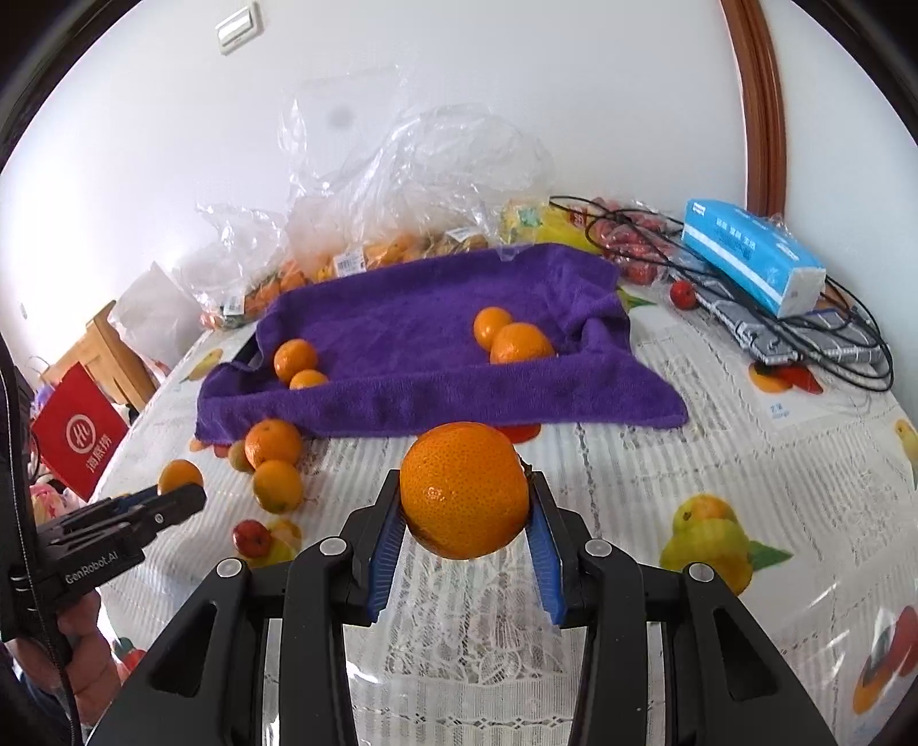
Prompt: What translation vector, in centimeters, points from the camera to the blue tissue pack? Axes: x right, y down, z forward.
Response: [24.8, -17.3, 26.7]

